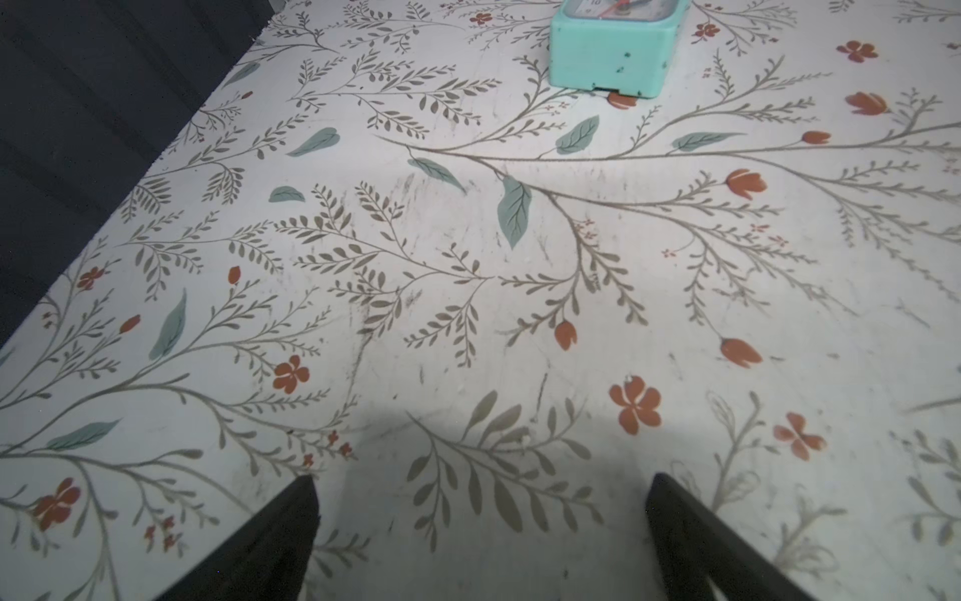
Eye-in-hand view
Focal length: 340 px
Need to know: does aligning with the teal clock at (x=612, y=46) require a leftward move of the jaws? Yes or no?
no

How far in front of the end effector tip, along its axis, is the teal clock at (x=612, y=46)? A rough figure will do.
13 cm

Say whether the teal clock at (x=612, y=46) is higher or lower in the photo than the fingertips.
higher

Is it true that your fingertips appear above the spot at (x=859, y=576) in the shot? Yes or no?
yes

